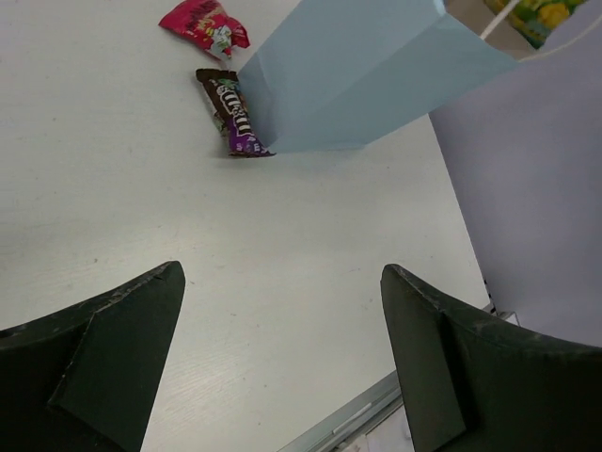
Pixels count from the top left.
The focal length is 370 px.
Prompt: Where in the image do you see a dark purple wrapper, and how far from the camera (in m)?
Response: [230, 111], 0.431 m

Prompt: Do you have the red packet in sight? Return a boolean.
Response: True

